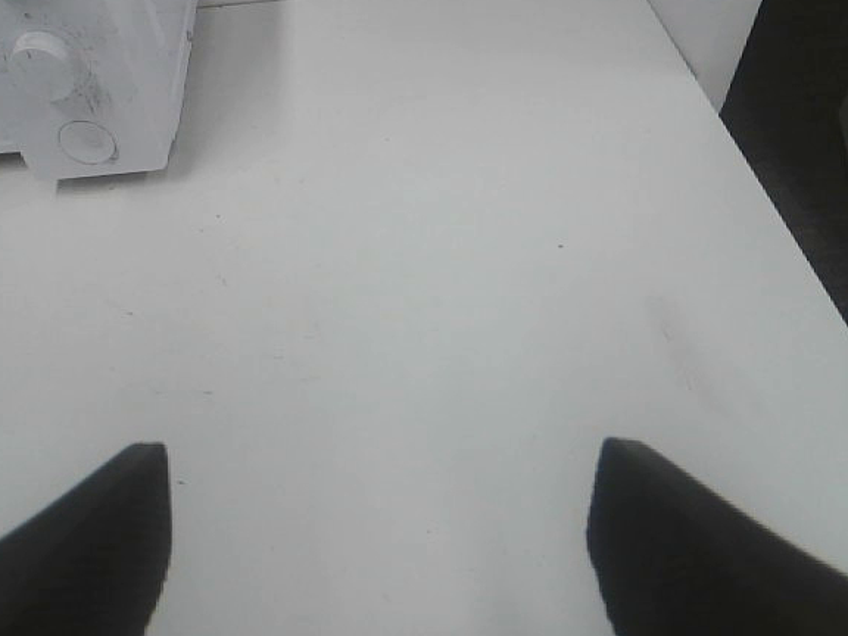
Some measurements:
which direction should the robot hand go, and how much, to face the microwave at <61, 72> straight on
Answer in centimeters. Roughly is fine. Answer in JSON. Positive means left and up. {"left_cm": 18, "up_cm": 4}
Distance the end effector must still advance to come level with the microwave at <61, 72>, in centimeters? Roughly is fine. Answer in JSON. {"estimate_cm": 35}
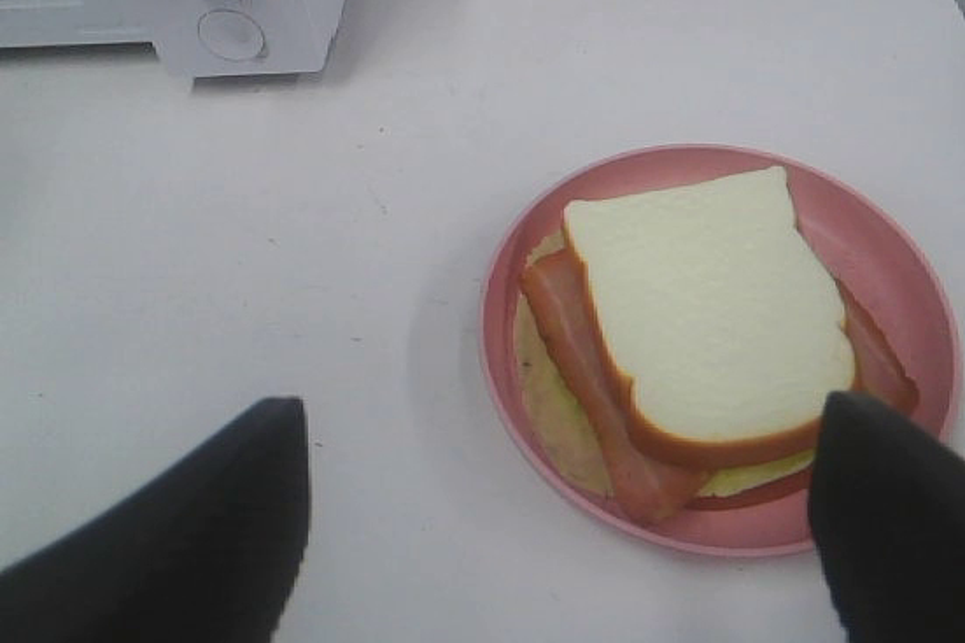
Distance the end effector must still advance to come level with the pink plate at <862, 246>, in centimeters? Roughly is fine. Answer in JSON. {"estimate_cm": 29}
